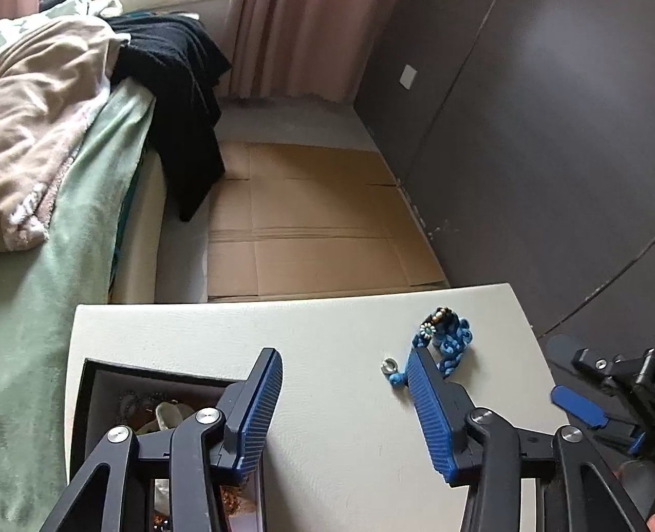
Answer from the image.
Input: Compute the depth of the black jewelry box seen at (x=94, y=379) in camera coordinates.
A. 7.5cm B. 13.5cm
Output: B. 13.5cm
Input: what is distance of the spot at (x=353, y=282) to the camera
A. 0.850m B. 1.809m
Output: A. 0.850m
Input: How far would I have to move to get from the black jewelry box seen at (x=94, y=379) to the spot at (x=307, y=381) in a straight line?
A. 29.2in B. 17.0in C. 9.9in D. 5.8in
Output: D. 5.8in
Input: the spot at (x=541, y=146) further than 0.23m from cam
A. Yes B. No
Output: A. Yes
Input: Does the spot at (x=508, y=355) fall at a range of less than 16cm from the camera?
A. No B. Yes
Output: A. No
